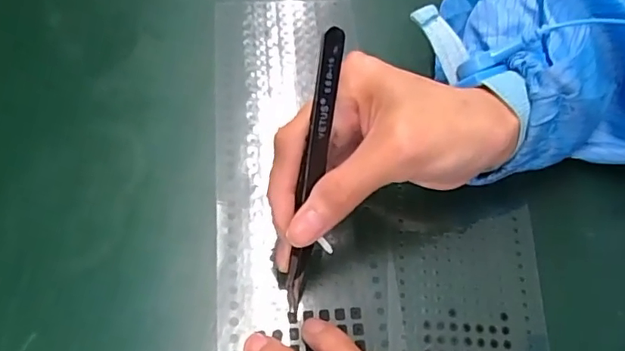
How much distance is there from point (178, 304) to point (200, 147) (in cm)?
7.9

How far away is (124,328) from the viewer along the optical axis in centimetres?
22.8

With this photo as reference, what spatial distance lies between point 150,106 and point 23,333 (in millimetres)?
122

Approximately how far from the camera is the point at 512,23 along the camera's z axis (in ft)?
0.79

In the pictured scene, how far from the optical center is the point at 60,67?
0.29m

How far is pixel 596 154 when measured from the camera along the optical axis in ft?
0.88

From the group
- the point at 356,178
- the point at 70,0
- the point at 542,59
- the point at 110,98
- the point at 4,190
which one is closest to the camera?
the point at 356,178

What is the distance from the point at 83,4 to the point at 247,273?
7.45 inches

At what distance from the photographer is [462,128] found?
0.677 ft

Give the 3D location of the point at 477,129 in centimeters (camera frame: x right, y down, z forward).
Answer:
(6.4, -1.8, 20.8)

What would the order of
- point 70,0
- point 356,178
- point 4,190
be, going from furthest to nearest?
point 70,0
point 4,190
point 356,178

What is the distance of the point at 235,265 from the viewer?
244 millimetres

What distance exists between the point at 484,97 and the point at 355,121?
2.21 inches

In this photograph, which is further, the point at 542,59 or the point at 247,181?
the point at 247,181

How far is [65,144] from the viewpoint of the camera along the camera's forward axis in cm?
26.7

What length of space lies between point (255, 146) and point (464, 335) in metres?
0.13

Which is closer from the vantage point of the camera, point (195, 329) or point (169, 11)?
point (195, 329)

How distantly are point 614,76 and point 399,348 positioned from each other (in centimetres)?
16.4

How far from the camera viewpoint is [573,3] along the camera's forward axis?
0.24 meters

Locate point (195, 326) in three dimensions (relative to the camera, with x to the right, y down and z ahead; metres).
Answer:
(-0.050, 0.065, 0.232)

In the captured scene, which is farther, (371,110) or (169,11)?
(169,11)

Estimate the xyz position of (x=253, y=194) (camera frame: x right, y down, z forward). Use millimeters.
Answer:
(-28, 9, 261)

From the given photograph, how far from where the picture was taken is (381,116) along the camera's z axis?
20.5 centimetres
